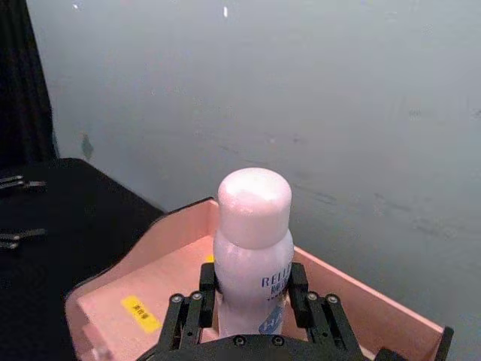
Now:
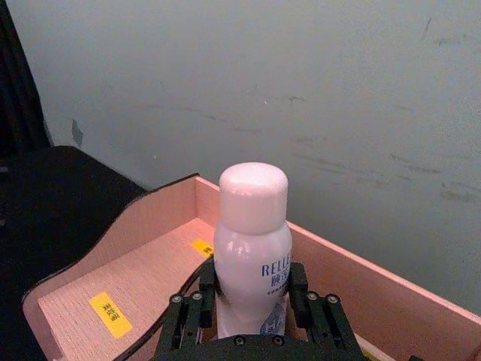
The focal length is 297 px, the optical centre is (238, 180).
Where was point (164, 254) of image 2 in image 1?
[181, 266]
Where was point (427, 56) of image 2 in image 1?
[403, 121]
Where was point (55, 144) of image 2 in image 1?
[62, 155]
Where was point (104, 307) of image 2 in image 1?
[135, 308]
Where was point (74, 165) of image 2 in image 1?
[84, 178]
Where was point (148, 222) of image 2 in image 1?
[168, 237]
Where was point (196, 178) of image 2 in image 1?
[210, 201]
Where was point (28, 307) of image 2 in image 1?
[70, 304]
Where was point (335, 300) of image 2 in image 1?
on the gripper
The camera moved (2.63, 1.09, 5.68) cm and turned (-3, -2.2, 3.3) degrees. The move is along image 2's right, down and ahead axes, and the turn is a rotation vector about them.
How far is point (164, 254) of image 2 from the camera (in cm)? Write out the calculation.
In image 1: (181, 266)
Lens distortion: small
Without the rotation = (181, 266) rotated by (3, 2.2, -3.3) degrees = (198, 252)
Shift in x = 198 − 164 = 34 px
Pixels from centre = 198 − 238 = -40 px
Depth = (focal length × move right − pixels from centre × move ahead) / shift = (297 × 2.63 − (-40) × 5.68) / 34 = (781.11 − (-227.2)) / 34 = 1008.31 / 34 = 29.7 cm
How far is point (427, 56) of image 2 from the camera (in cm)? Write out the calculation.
In image 1: (403, 121)
Lens distortion: small
Without the rotation = (403, 121) rotated by (3, 2.2, -3.3) degrees = (416, 93)
Shift in y = 93 − 56 = 37 px
Pixels from centre = 93 − 180 = -87 px
Depth = (focal length × move down − pixels from centre × move ahead) / shift = (297 × 1.09 − (-87) × 5.68) / 37 = (323.73 − (-494.16)) / 37 = 817.89 / 37 = 22.1 cm
